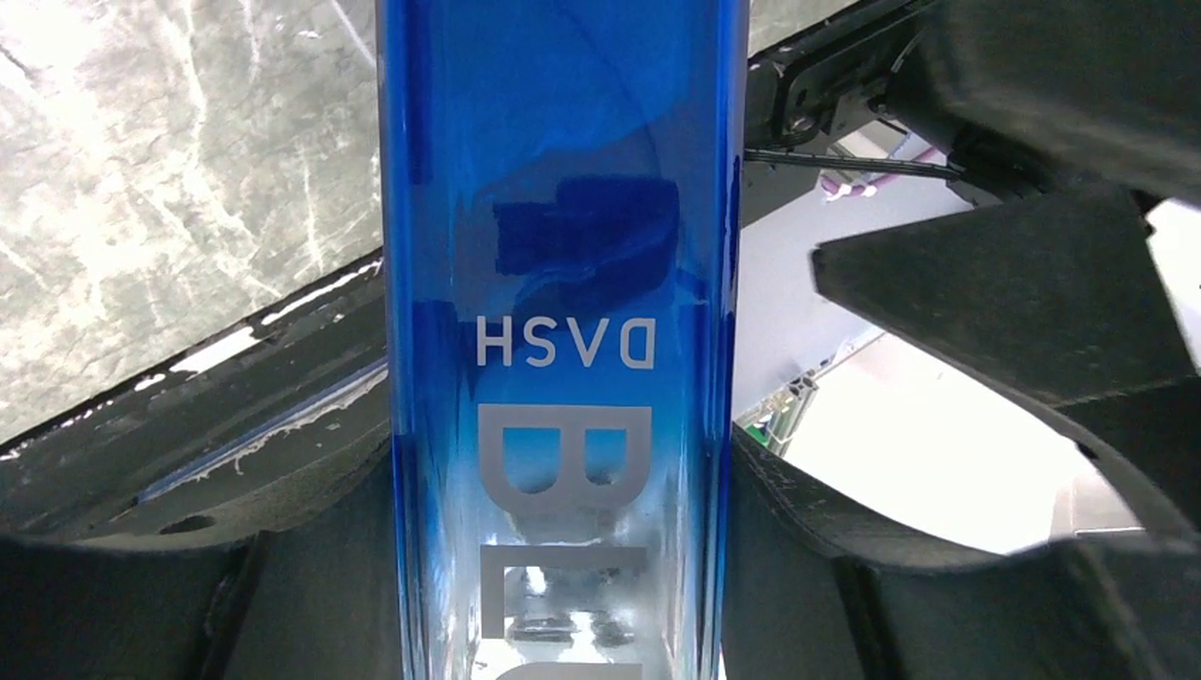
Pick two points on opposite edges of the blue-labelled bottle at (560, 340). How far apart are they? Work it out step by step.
Physical size ≈ 5.6 cm
Edge pixels: (393, 340), (731, 340)
Size in pixels = 731 − 393 = 338 px
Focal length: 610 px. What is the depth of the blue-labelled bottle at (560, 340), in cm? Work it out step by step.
Distance from the camera = focal length × physical size ÷ size in pixels = 610 × 5.6 ÷ 338 = 10.1 cm
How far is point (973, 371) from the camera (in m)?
0.15
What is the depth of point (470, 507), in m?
0.10
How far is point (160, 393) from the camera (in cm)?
24.7
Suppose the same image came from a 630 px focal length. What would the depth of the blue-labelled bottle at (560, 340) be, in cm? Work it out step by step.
Distance from the camera = focal length × physical size ÷ size in pixels = 630 × 5.6 ÷ 338 = 10.4 cm
